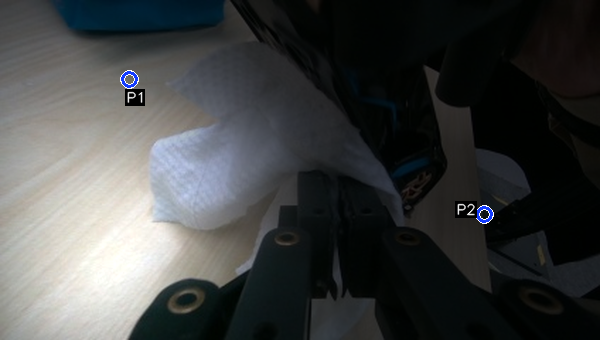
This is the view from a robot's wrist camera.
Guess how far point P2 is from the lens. Seen from the camera, point P2 lies at a depth of 131.3 cm.
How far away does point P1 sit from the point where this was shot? The photo places point P1 at a depth of 18.8 cm.
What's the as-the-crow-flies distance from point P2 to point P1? The vector from point P2 to point P1 has a length of 146.0 cm.
